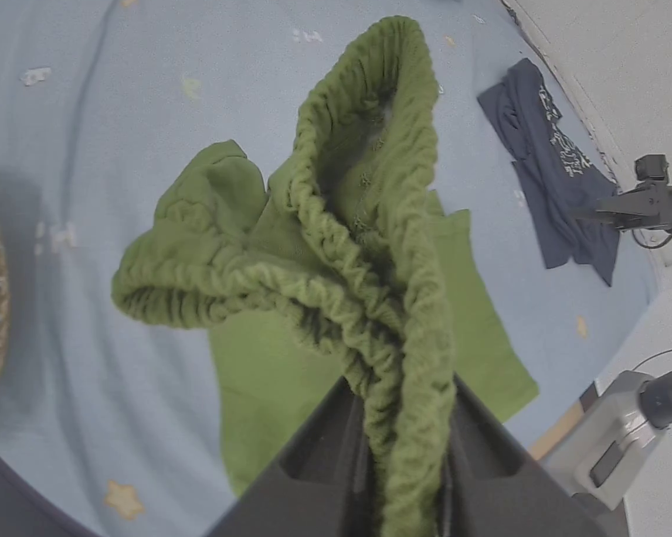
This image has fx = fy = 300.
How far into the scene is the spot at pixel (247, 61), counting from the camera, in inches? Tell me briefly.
About 14 inches.

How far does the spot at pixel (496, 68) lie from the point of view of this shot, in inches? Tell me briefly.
Around 21 inches.

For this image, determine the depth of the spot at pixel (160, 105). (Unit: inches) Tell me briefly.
I'd estimate 12 inches.

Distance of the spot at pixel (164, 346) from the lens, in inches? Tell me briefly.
Estimated at 11 inches.

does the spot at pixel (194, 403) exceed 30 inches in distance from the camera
no

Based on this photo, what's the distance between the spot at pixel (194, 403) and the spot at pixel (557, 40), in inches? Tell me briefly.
About 45 inches, straight-line.

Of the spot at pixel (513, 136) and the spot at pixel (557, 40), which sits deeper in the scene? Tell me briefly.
The spot at pixel (557, 40) is deeper.

